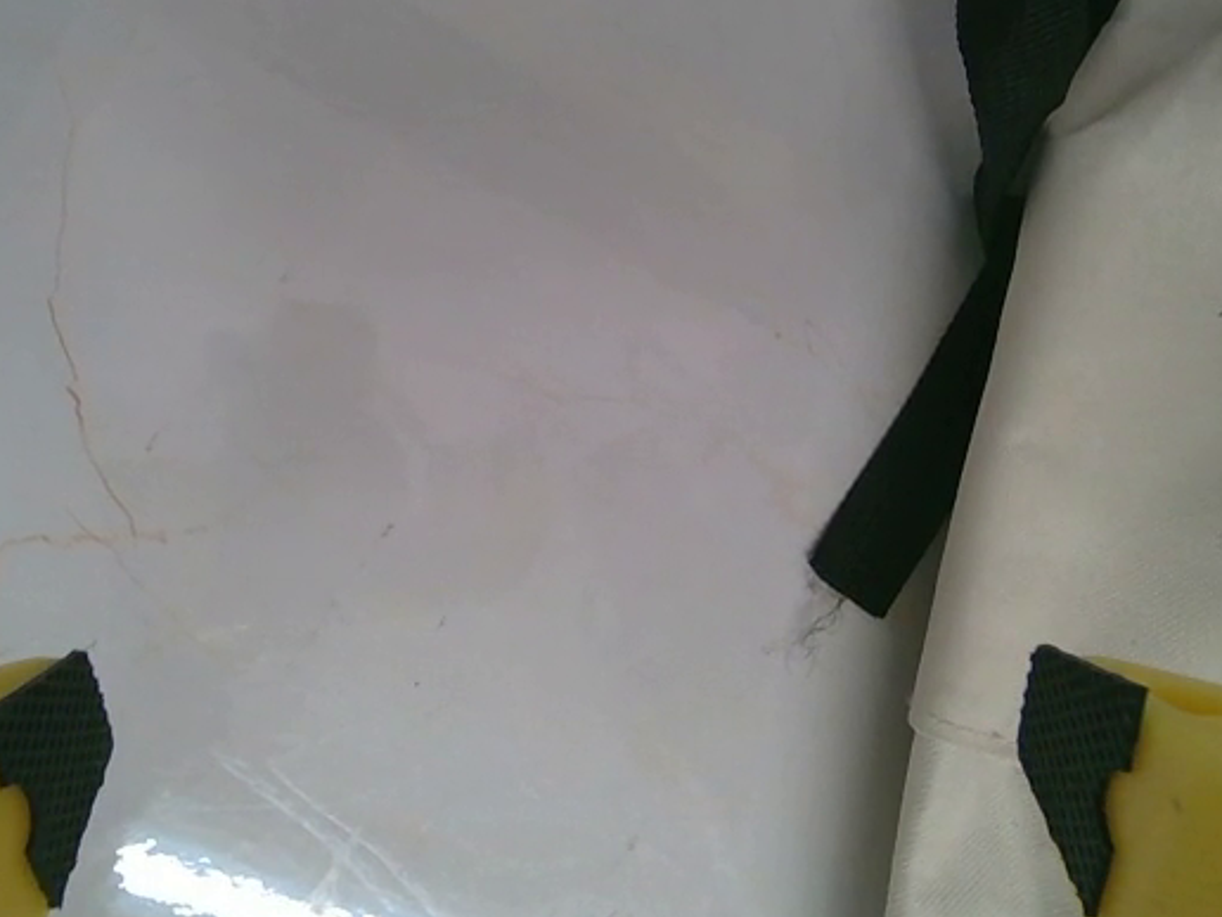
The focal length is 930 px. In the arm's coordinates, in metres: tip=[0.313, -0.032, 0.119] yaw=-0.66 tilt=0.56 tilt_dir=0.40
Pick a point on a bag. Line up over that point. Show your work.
Bag: at (1182, 313)
Where the gripper would land: (412, 544)
Error right in the picture ≈ 0.146 m
Error up in the picture ≈ 0.045 m
Picture right, in the arm's axes = (cos(yaw), sin(yaw)) = (cos(-0.66), sin(-0.66)) = (0.790, -0.613)
Picture up, in the arm's axes = (-sin(yaw), cos(yaw)) = (0.613, 0.790)
Move = error right × picture right + error up × picture up = 0.146 × (0.790, -0.613) + 0.045 × (0.613, 0.790) = (0.143, -0.054) m
Goal = tip + move = (0.313, -0.032) + (0.143, -0.054) = (0.456, -0.086) m
Length of the move = √(0.143² + (-0.054)²) = 0.153 m
Already lined up (within 0.02 m)? 0.153 ≥ 0.02, so no
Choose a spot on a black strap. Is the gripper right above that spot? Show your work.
Black strap: at (957, 361)
Where the gripper would land: (412, 544)
Error right in the picture ≈ 0.131 m
Error up in the picture ≈ 0.037 m
Picture right, in the arm's axes = (cos(yaw), sin(yaw)) = (cos(-0.66), sin(-0.66)) = (0.790, -0.613)
Picture up, in the arm's axes = (-sin(yaw), cos(yaw)) = (0.613, 0.790)
Move = error right × picture right + error up × picture up = 0.131 × (0.790, -0.613) + 0.037 × (0.613, 0.790) = (0.126, -0.051) m
Goal = tip + move = (0.313, -0.032) + (0.126, -0.051) = (0.439, -0.083) m
Length of the move = √(0.126² + (-0.051)²) = 0.136 m
Lined up (within 0.02 m)? 0.136 ≥ 0.02, so no
